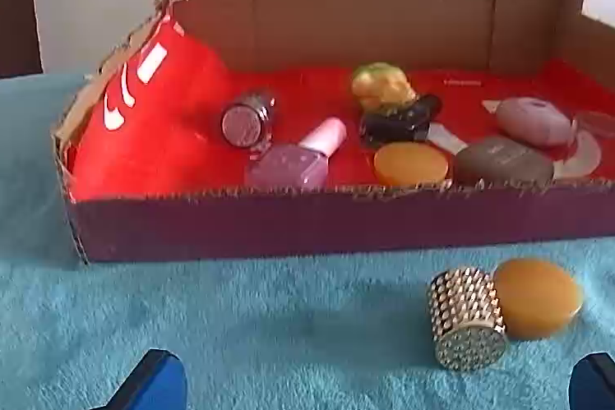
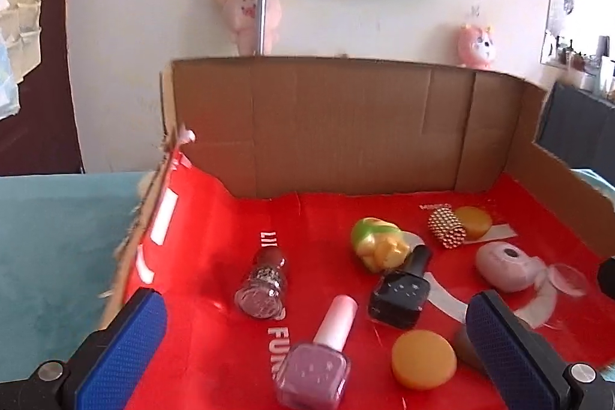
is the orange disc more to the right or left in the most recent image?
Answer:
right
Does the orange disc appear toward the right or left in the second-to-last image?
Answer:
right
